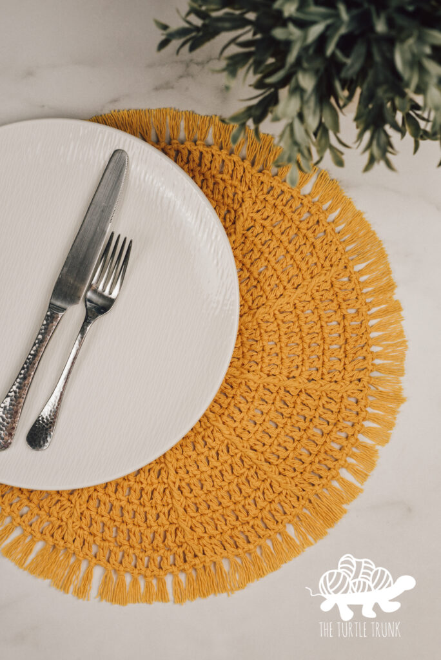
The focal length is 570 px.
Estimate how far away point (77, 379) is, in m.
0.44
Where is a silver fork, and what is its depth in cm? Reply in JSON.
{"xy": [93, 311], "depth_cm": 43.3}
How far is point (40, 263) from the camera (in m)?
0.44
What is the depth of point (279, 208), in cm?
45.6
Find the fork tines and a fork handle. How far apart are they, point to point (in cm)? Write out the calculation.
Fork tines: at (112, 267), depth ~ 43.1 cm
Fork handle: at (56, 399), depth ~ 43.7 cm
Difference across the image ~ 10.9 cm
Depth difference = 43.7 - 43.1 = 0.6 cm
Total distance = sqrt(difference across the image**2 + depth difference**2) = sqrt(10.9**2 + 0.6**2) = 10.9 cm
